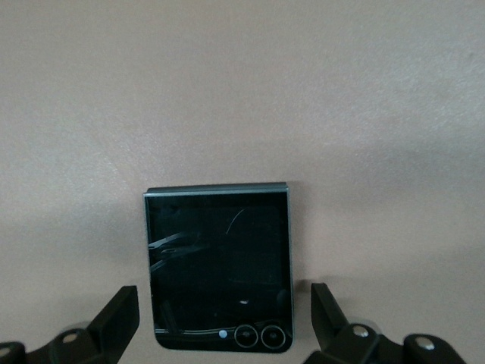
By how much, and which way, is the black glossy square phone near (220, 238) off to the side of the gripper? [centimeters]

Probably 0.1 cm to the left.

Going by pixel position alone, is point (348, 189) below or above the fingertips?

Point (348, 189) appears above the fingertips in the photo.

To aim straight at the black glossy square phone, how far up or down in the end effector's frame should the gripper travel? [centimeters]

That's 3.6 cm up, gripper frame.

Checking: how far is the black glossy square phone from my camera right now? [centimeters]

About 14.0 cm.

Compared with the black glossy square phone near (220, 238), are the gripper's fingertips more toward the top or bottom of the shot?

The gripper's fingertips are nearer the bottom of the shot than the black glossy square phone near (220, 238).

